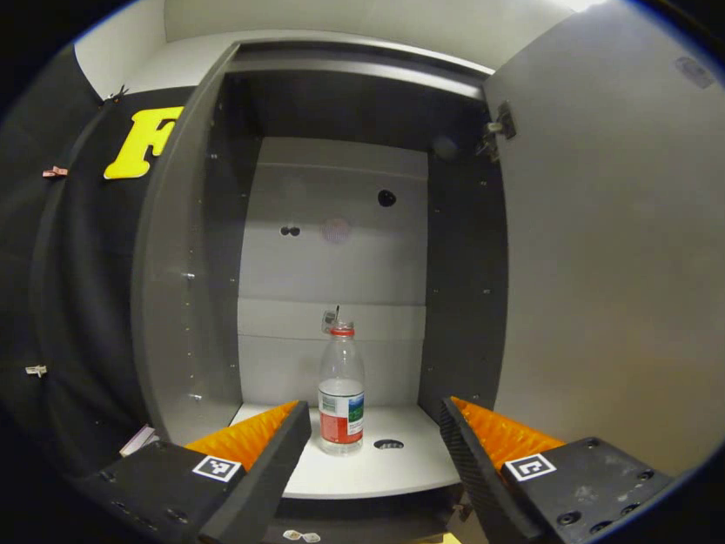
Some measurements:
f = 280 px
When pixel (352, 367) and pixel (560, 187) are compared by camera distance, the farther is pixel (352, 367).
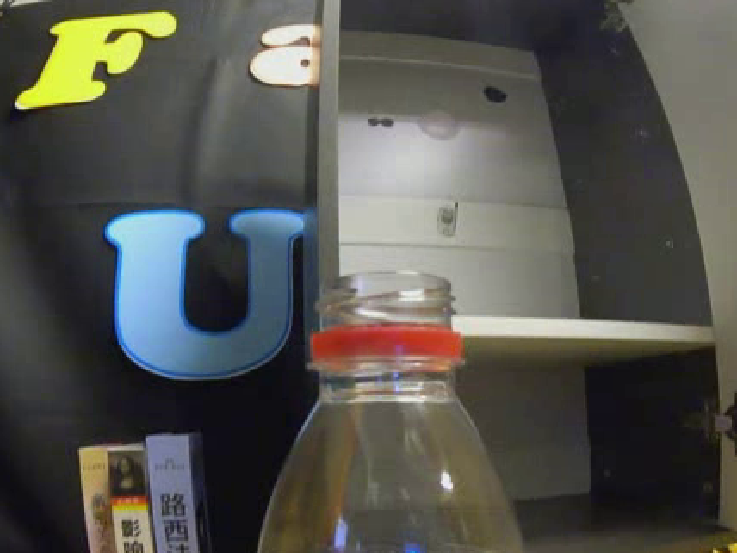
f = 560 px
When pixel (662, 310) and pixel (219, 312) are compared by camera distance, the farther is pixel (219, 312).
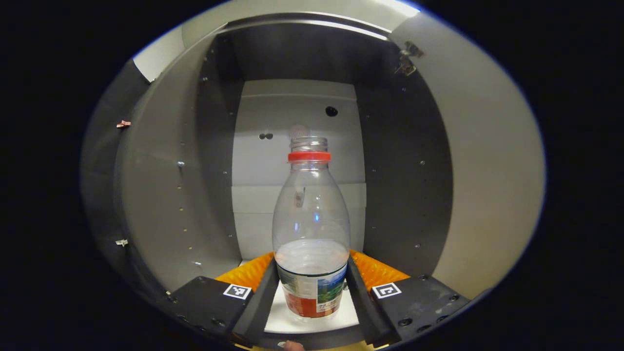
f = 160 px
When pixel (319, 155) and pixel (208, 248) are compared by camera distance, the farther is pixel (208, 248).
